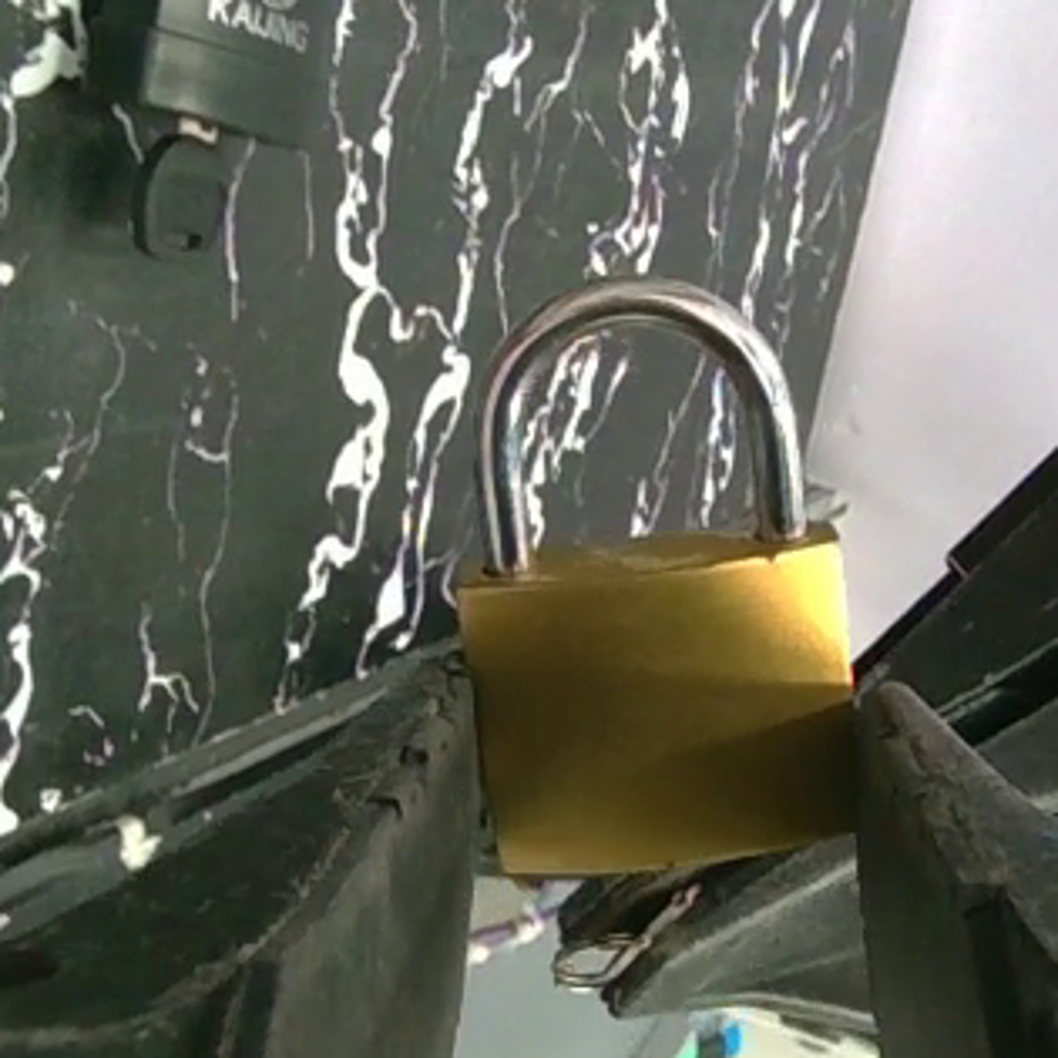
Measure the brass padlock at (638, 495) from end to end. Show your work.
Actual span: about 5.6 cm
Edge pixels: (612, 284), (684, 861)
Apparent span = sqrt((684 - 612)^2 + (861 - 284)^2) = 581 px
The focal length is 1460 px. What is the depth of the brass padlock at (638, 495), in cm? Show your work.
Depth = focal length * actual span / apparent span = 1460 * 5.6 / 581 = 14.1 cm
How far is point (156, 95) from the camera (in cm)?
29.9
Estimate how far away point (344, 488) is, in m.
0.443
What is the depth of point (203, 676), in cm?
41.4
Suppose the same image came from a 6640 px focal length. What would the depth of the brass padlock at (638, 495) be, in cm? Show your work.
Depth = focal length * actual span / apparent span = 6640 * 5.6 / 581 = 64.0 cm
